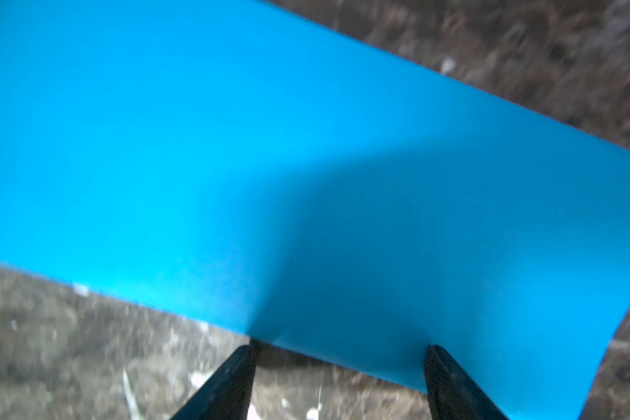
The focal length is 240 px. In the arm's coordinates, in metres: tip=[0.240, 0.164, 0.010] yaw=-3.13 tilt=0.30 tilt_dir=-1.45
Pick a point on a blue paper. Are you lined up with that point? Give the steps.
Blue paper: at (264, 181)
Going straight down, the gripper lands at: (338, 354)
Error right in the image ~ -0.026 m
Error up in the image ~ 0.063 m
Image right, in the arm's axes = (cos(yaw), sin(yaw)) = (cos(-3.13), sin(-3.13)) = (-1.000, -0.012)
Image up, in the arm's axes = (-sin(yaw), cos(yaw)) = (0.012, -1.000)
Move = error right * image right + error up * image up = -0.026 * (-1.000, -0.012) + 0.063 * (0.012, -1.000) = (0.027, -0.063) m
New position = tip + move = (0.240, 0.164) + (0.027, -0.063) = (0.267, 0.101) m
Distance to move = sqrt(0.027**2 + (-0.063)**2) = 0.069 m
Lined up (within 0.02 m)? 0.069 >= 0.02, so no
